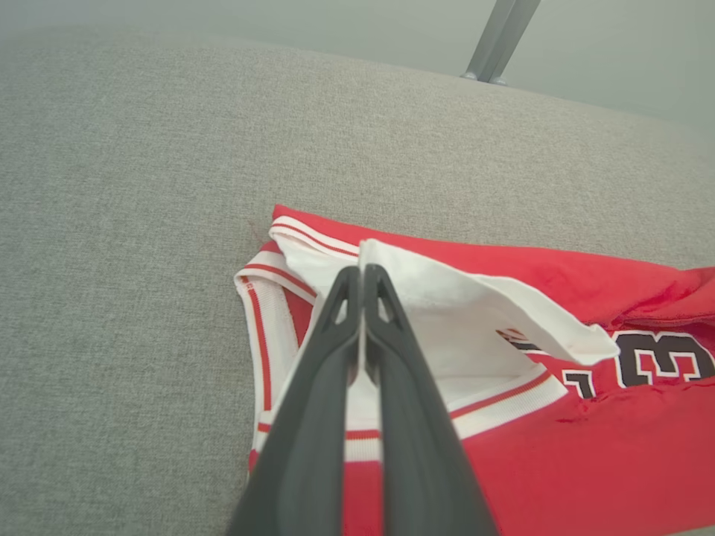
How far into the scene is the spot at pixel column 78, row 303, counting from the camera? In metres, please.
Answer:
The spot at pixel column 78, row 303 has a depth from the camera of 0.182 metres.
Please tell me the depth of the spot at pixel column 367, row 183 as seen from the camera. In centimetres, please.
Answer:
Measured from the camera, the spot at pixel column 367, row 183 is 26.0 centimetres away.
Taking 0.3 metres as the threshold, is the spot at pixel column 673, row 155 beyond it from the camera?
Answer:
Yes.
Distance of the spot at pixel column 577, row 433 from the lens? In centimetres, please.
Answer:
In this image, the depth of the spot at pixel column 577, row 433 is roughly 19.0 centimetres.
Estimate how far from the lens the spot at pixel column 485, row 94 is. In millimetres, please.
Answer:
From the lens, the spot at pixel column 485, row 94 is about 386 millimetres away.
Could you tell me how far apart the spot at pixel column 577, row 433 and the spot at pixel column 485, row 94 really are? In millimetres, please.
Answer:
The vector from the spot at pixel column 577, row 433 to the spot at pixel column 485, row 94 has a length of 338 millimetres.
